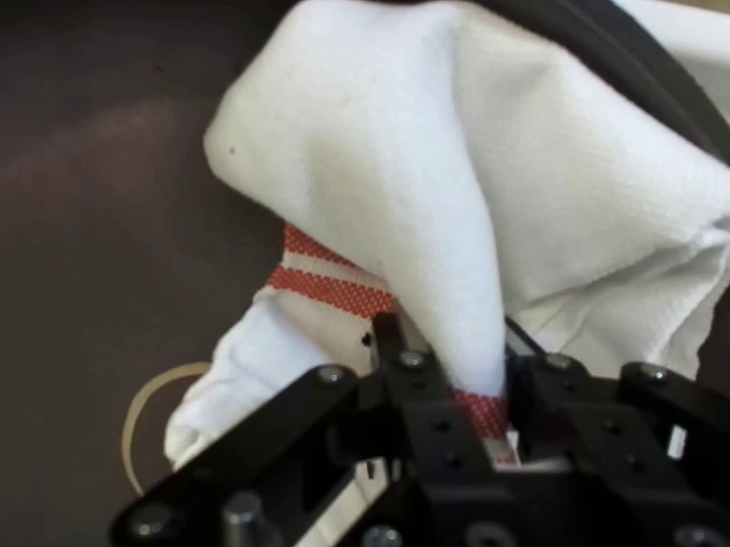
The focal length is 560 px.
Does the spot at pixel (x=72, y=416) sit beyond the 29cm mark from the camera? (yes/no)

no

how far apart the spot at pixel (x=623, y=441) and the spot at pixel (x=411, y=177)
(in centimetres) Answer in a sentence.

The spot at pixel (x=623, y=441) and the spot at pixel (x=411, y=177) sit about 6.8cm from each other.

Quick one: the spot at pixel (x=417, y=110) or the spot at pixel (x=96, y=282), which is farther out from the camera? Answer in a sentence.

Measured from the camera, the farther of the spot at pixel (x=96, y=282) and the spot at pixel (x=417, y=110) is the spot at pixel (x=96, y=282).

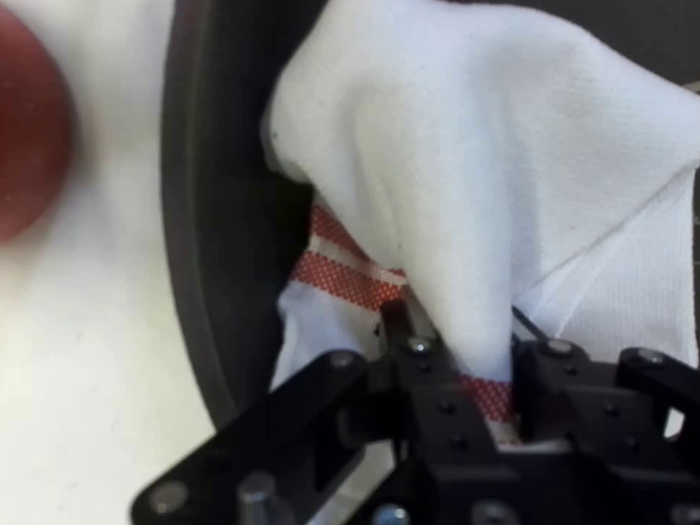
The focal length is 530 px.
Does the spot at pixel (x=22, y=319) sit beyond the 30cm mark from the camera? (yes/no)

no

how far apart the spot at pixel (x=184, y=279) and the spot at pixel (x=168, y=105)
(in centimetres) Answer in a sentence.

The spot at pixel (x=184, y=279) and the spot at pixel (x=168, y=105) sit about 3.8cm from each other.

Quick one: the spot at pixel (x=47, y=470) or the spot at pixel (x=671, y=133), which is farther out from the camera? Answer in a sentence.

Measured from the camera, the farther of the spot at pixel (x=671, y=133) and the spot at pixel (x=47, y=470) is the spot at pixel (x=47, y=470).

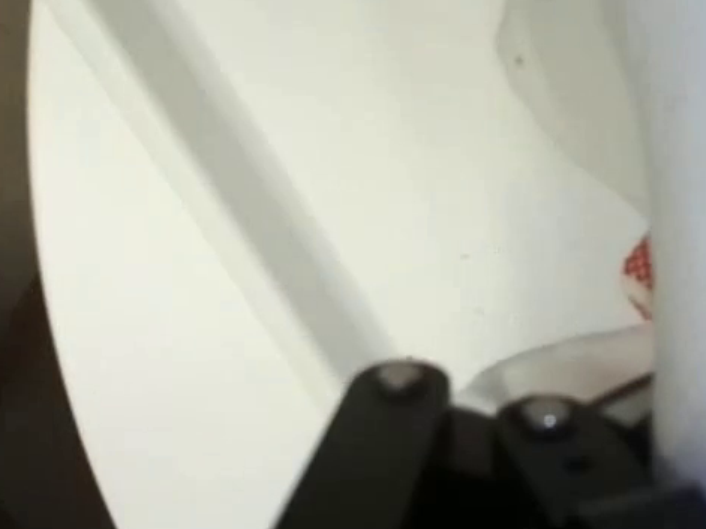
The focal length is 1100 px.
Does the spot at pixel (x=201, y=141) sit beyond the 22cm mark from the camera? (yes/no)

yes

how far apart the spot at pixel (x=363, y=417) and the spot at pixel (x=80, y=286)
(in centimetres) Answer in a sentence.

The spot at pixel (x=363, y=417) and the spot at pixel (x=80, y=286) sit about 32.4cm from each other.

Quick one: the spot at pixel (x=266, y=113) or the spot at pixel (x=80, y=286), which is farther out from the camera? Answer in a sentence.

Measured from the camera, the farther of the spot at pixel (x=80, y=286) and the spot at pixel (x=266, y=113) is the spot at pixel (x=80, y=286).

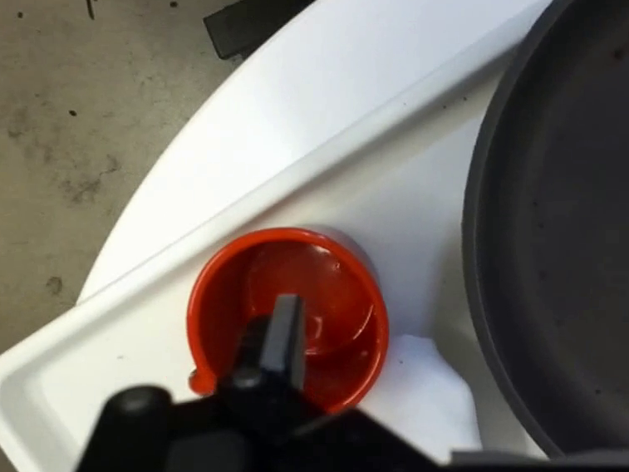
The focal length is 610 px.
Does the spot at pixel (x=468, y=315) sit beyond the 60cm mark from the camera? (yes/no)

no

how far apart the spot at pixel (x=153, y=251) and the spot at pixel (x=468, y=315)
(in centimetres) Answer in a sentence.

The spot at pixel (x=153, y=251) and the spot at pixel (x=468, y=315) sit about 19.0cm from each other.

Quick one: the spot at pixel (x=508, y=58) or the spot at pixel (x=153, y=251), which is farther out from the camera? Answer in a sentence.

Measured from the camera, the farther of the spot at pixel (x=153, y=251) and the spot at pixel (x=508, y=58) is the spot at pixel (x=153, y=251).

